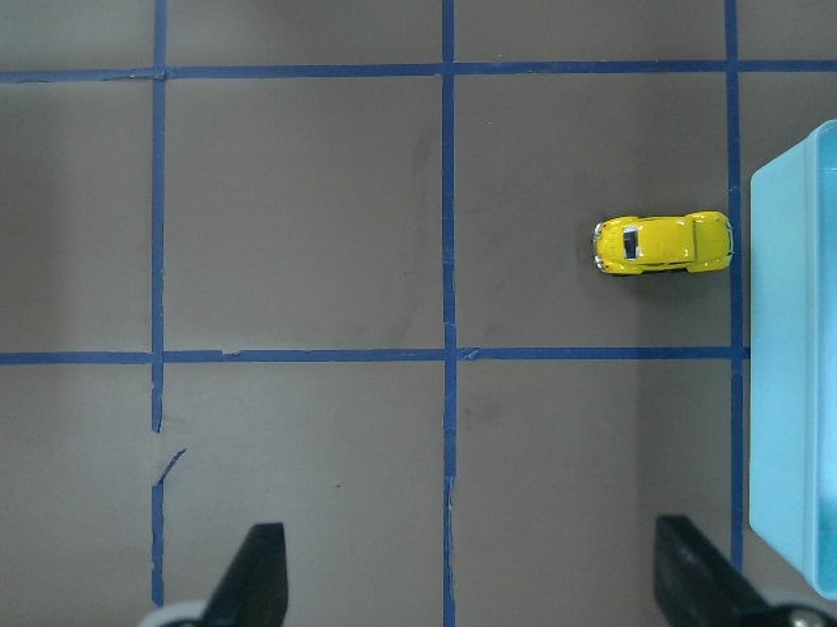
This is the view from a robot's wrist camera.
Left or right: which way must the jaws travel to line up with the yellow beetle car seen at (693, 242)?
Right.
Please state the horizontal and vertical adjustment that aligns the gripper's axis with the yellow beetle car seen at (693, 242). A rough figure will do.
20 centimeters to the right, 8 centimeters up.
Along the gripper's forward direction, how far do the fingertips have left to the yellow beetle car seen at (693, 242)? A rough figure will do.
About 32 centimeters.
